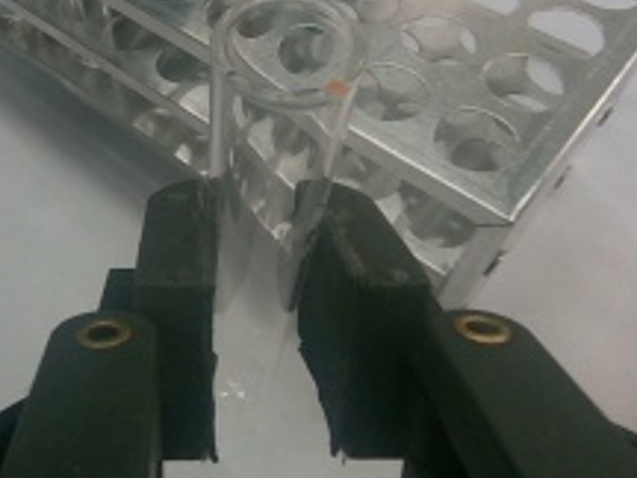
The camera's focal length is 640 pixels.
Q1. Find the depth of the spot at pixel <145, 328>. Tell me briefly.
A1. It's about 7 centimeters away.

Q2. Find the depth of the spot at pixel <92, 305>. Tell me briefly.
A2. It's about 20 centimeters away.

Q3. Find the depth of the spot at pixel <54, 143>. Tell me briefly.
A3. It's about 23 centimeters away.

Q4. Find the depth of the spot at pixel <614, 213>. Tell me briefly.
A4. It's about 24 centimeters away.

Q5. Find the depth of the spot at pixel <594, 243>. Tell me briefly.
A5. It's about 23 centimeters away.

